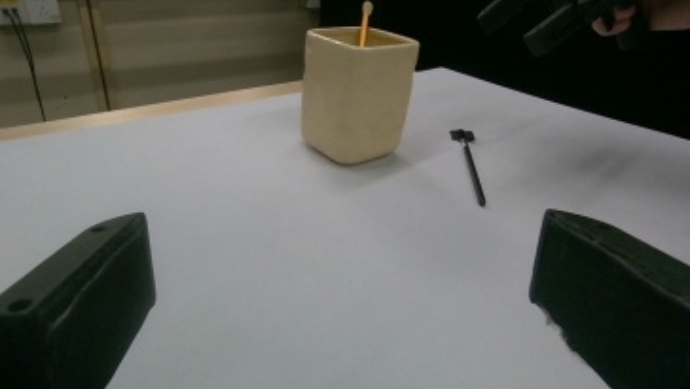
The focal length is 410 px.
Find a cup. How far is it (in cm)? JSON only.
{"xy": [359, 92], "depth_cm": 34.4}
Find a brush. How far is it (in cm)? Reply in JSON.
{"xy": [471, 164], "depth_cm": 40.5}
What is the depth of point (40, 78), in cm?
127.2
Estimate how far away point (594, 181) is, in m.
0.40
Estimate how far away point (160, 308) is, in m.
0.23
